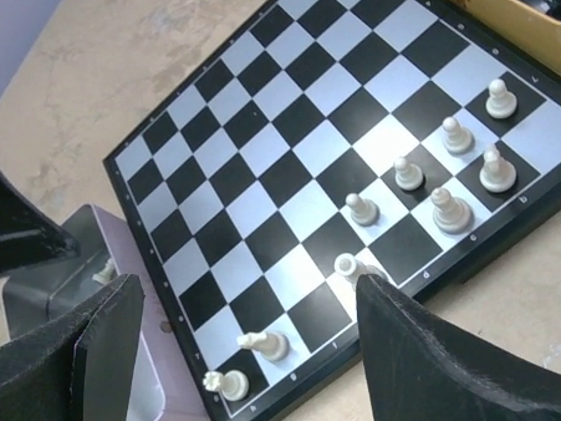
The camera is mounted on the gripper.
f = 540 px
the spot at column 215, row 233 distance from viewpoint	38.0 cm.
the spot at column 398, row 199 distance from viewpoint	32.1 cm.
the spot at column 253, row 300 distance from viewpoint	34.4 cm.
